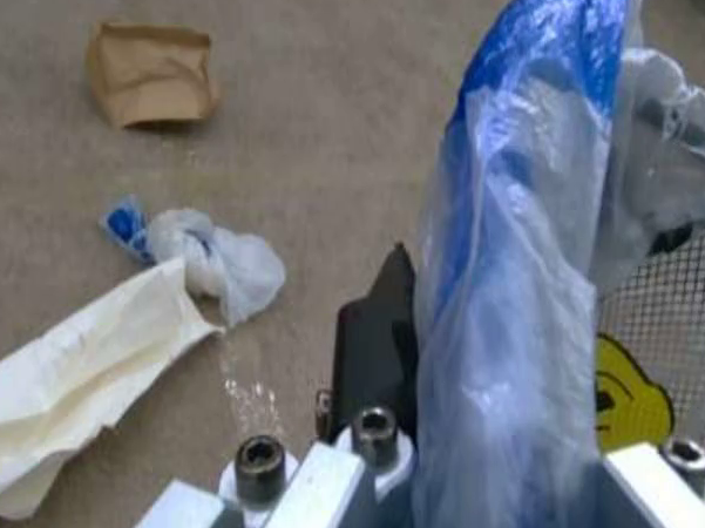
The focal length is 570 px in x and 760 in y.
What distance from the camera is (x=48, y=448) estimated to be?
414mm

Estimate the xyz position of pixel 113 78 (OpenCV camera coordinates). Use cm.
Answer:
(-29.5, -17.2, 72.4)

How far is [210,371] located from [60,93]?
40.2 centimetres

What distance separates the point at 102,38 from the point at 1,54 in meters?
0.161

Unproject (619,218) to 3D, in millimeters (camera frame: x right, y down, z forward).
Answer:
(85, -11, 177)

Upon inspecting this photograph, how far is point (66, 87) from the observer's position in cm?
76.3

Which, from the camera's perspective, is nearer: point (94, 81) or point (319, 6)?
point (94, 81)

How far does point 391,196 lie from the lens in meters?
0.795

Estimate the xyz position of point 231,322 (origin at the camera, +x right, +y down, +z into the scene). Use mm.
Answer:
(-119, 44, 573)

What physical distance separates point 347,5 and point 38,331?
0.836 metres

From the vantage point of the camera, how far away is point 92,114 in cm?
74.1

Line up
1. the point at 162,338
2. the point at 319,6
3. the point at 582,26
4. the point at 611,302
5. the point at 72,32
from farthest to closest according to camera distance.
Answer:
the point at 319,6, the point at 72,32, the point at 162,338, the point at 611,302, the point at 582,26

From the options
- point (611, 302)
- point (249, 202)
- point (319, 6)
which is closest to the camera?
point (611, 302)

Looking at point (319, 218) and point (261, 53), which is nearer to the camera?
point (319, 218)

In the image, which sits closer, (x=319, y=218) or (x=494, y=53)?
(x=494, y=53)

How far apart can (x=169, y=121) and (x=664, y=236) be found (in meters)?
0.698

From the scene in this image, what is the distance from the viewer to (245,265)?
23.12 inches

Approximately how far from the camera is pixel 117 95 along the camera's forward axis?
0.725 meters

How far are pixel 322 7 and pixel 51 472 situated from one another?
882 millimetres

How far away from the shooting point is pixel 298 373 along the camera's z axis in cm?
56.2

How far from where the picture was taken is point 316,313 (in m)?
0.619

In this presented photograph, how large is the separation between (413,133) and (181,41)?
1.199ft

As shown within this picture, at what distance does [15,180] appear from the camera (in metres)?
0.634
